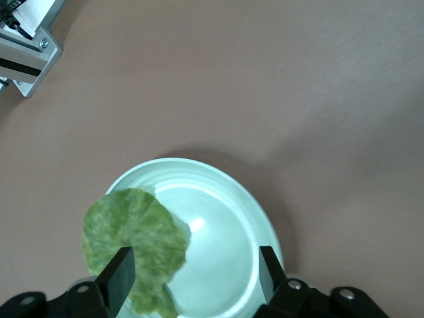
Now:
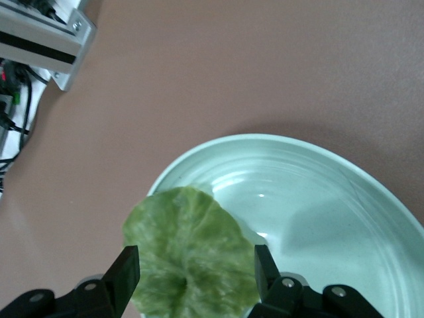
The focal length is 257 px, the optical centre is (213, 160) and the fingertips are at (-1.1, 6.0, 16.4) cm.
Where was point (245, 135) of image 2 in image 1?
[178, 158]
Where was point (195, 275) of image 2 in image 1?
[139, 251]
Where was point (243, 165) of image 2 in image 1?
[176, 175]
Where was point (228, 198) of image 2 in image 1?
[165, 197]
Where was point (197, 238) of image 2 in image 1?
[142, 225]
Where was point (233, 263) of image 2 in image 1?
[166, 242]
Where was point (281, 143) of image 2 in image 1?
[201, 166]
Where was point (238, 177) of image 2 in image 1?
[173, 183]
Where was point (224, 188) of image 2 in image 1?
[163, 190]
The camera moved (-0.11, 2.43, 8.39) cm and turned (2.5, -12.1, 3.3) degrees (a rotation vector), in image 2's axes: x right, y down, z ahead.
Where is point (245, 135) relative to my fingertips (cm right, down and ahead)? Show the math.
In image 1: (178, 158)
Lens distortion: small
Without the rotation = (178, 158) rotated by (-2.5, 12.1, -3.3) degrees = (233, 170)
Parallax in y = 170 - 135 = 35 px
Pixels from centre = 170 - 160 = 10 px
Depth = (focal length × move down - pixels from centre × move ahead) / parallax = (257 × 2.43 - 10 × 8.39) / 35 = (624.51 - 83.9) / 35 = 540.61 / 35 = 15.4 cm
Right of the camera = (x - centre x) × depth / focal length = (245 - 213) × 15.4 / 257 = 1.9 cm
Down from the camera = (y - centre y) × depth / focal length = (135 - 160) × 15.4 / 257 = -1.5 cm
Offset = (right, down, depth) - fingertips = (1.9, -1.5, 15.4) - (-1.1, 6.0, 16.4) = (3.0, -7.5, -1.0) cm
If I closed now, would that point be between the fingertips? no
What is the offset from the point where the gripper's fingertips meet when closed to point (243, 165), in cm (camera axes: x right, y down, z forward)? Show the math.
In image 1: (176, 175)
Lens distortion: small
Without the rotation = (176, 175) rotated by (-2.5, 12.1, -3.3) degrees = (232, 187)
Parallax in y = 187 - 165 = 22 px
Pixels from centre = 187 - 160 = 27 px
Depth = (focal length × move down - pixels from centre × move ahead) / parallax = (257 × 2.43 - 27 × 8.39) / 22 = (624.51 - 226.53) / 22 = 397.98 / 22 = 18.1 cm
Right of the camera = (x - centre x) × depth / focal length = (243 - 213) × 18.1 / 257 = 2.1 cm
Down from the camera = (y - centre y) × depth / focal length = (165 - 160) × 18.1 / 257 = 0.4 cm
Offset = (right, down, depth) - fingertips = (2.1, 0.4, 18.1) - (-1.1, 6.0, 16.4) = (3.2, -5.6, 1.7) cm
If I closed now, would that point be between the fingertips? no
